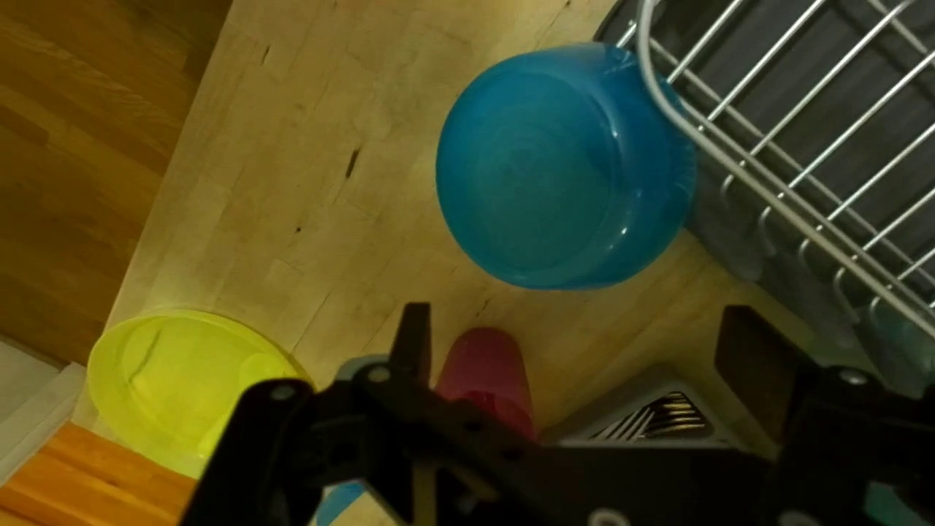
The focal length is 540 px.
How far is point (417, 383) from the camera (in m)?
0.113
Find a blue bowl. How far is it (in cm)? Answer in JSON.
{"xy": [566, 161], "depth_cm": 20.9}
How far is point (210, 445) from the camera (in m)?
0.484
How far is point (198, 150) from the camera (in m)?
0.358
